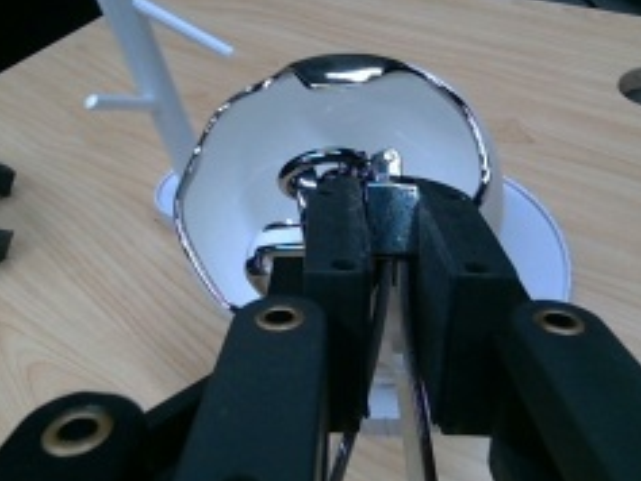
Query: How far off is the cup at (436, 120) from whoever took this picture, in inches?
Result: 9.5 in
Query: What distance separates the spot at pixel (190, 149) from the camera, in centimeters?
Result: 34.5 cm
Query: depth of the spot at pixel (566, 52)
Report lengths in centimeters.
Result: 41.5 cm
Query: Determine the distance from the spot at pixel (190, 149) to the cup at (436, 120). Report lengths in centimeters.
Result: 16.2 cm
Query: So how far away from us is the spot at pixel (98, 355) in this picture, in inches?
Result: 12.4 in
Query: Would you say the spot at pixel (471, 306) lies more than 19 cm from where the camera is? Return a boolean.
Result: false
